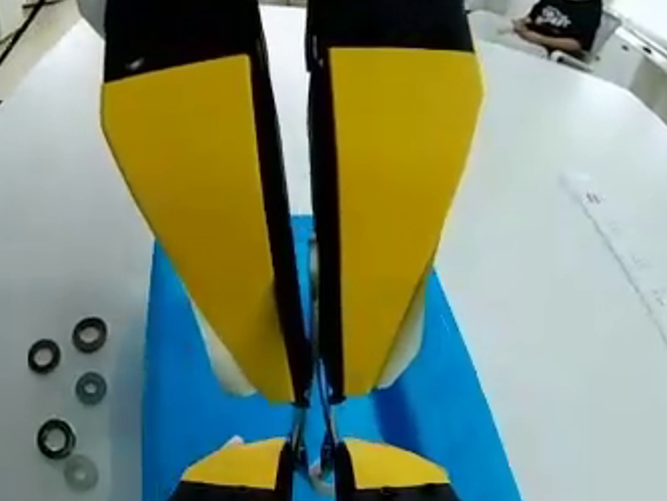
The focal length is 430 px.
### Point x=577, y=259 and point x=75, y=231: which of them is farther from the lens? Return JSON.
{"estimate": "point x=577, y=259"}

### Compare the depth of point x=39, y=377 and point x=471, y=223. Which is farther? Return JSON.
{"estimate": "point x=471, y=223"}

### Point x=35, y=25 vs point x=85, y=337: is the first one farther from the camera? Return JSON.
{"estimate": true}

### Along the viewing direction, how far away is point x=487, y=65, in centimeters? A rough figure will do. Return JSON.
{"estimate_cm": 60}

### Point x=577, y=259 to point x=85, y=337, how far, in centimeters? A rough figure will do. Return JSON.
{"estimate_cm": 34}

